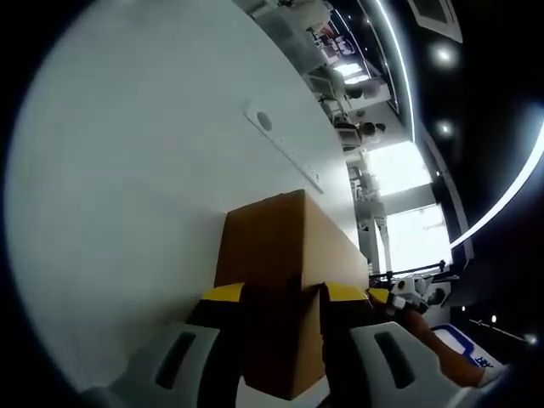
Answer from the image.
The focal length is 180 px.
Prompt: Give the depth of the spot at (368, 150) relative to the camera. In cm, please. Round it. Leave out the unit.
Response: 440

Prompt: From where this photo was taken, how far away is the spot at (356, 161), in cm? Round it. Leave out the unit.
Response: 411

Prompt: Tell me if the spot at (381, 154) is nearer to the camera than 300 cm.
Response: No

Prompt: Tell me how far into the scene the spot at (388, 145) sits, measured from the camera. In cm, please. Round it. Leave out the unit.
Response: 416

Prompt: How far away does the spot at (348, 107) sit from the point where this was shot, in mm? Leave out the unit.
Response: 3091

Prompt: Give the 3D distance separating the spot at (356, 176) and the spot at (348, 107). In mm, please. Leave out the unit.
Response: 1552

